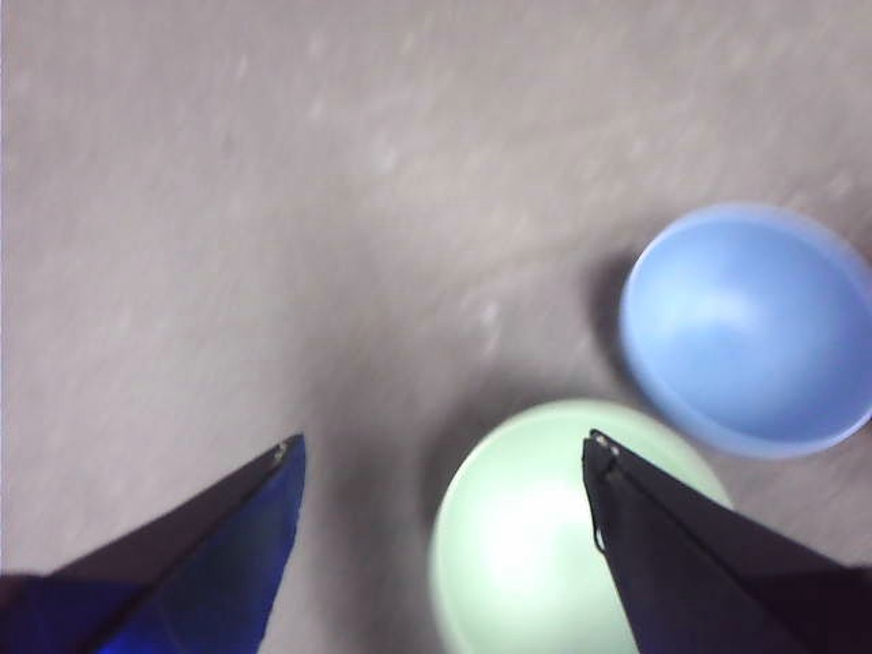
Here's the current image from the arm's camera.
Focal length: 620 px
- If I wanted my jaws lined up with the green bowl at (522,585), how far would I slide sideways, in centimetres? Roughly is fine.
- 4 cm to the right
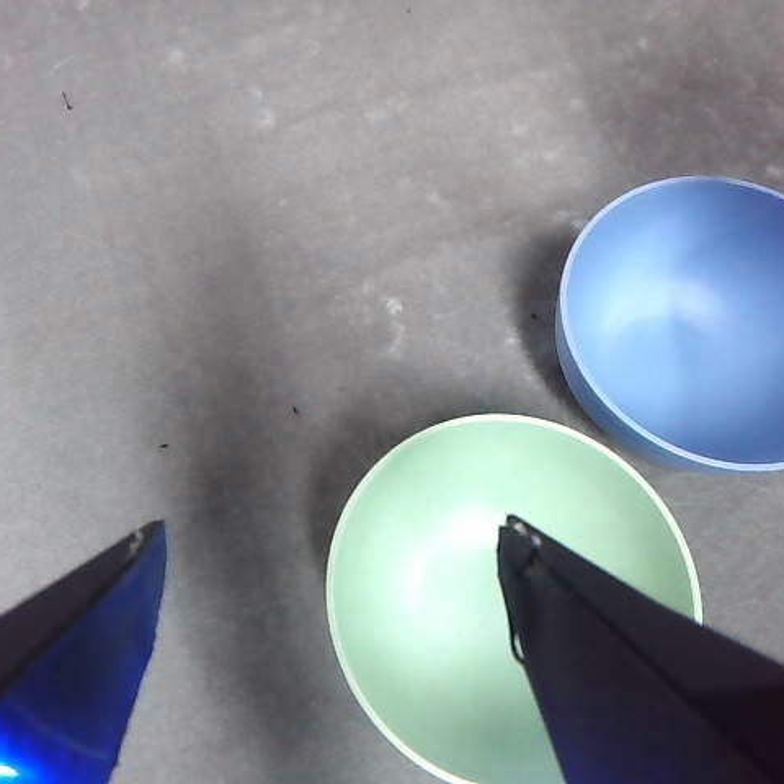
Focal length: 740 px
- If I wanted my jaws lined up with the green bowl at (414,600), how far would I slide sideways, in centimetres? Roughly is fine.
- 4 cm to the right
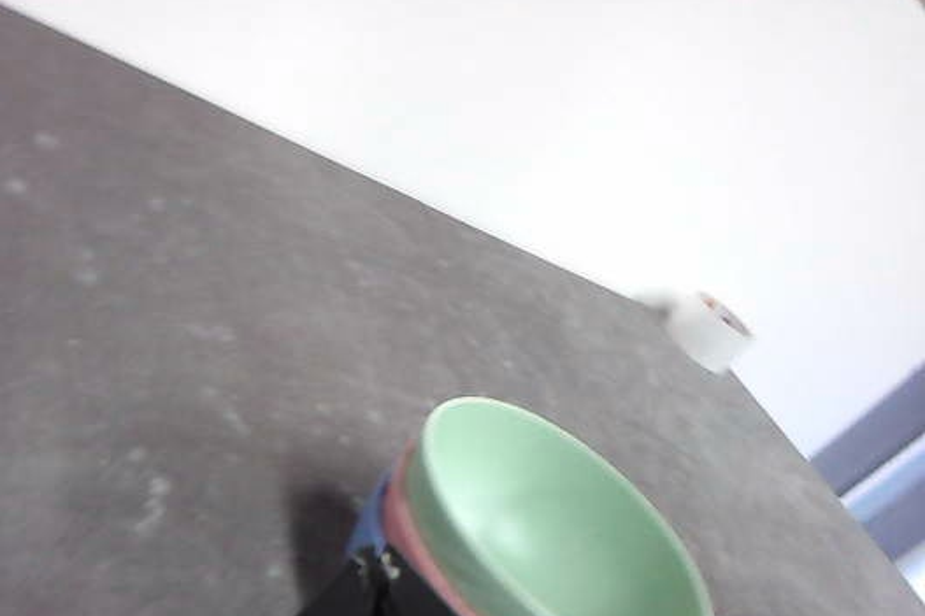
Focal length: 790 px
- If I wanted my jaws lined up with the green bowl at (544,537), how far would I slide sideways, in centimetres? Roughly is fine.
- 9 cm to the right
